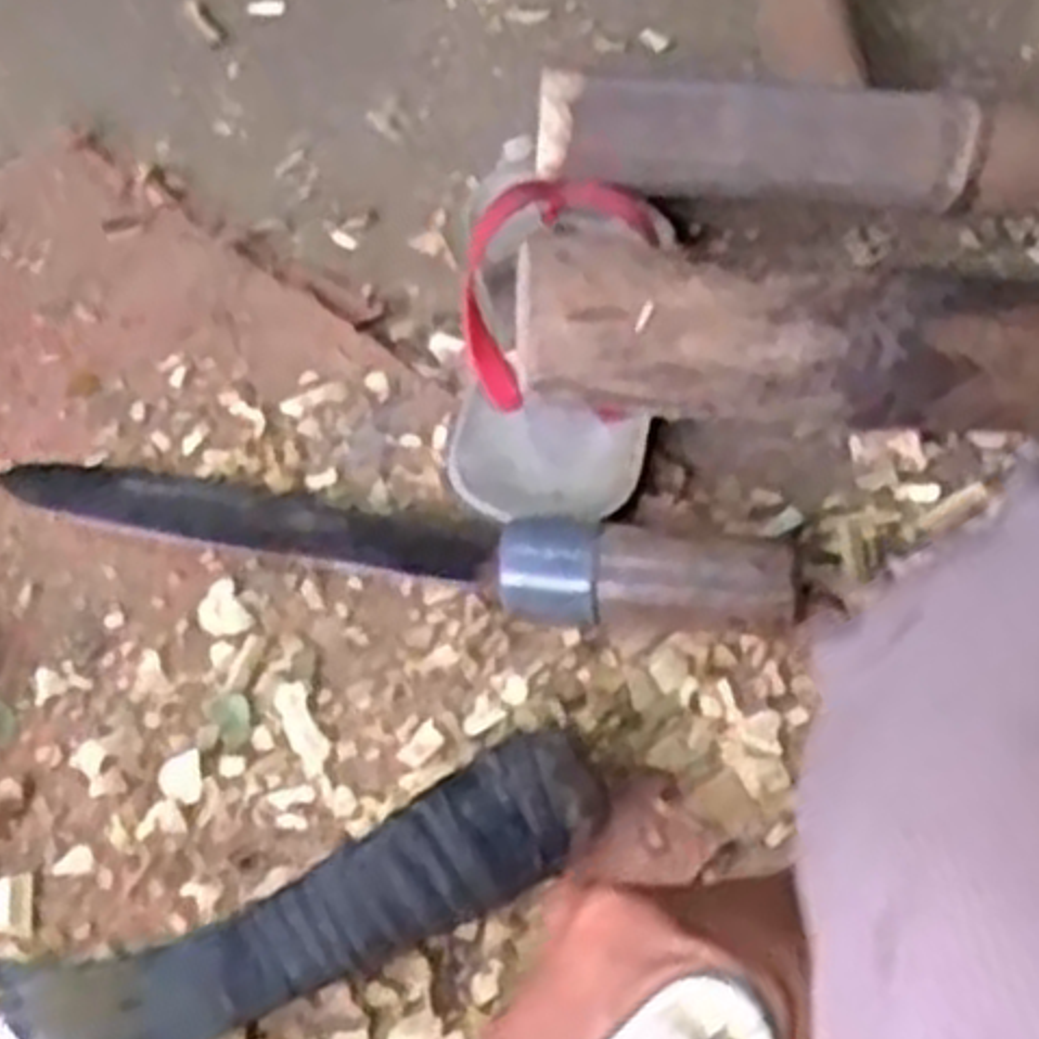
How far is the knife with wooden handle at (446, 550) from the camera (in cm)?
63.3
